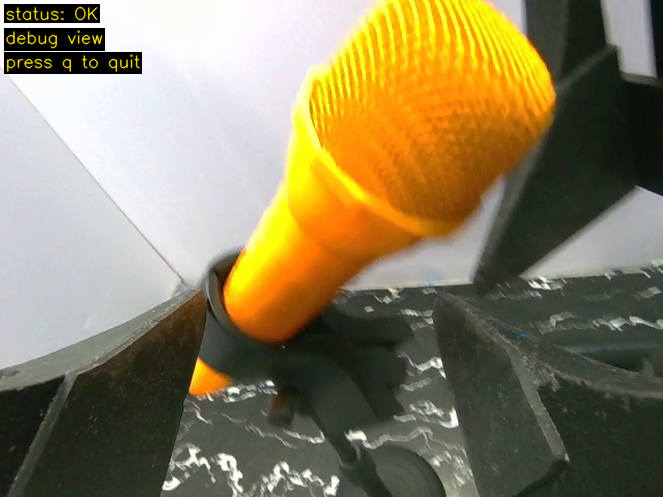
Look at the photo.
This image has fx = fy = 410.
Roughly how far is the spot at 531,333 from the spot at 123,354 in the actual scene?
47.7 cm
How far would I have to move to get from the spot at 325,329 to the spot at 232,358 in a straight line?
4.0 cm
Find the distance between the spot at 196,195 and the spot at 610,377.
56.2 cm
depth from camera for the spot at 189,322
13.3 cm
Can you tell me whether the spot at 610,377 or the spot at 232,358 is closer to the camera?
the spot at 610,377
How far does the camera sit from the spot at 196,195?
57.4 cm
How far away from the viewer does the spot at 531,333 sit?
46.5 cm
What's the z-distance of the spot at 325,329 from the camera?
17.2 cm
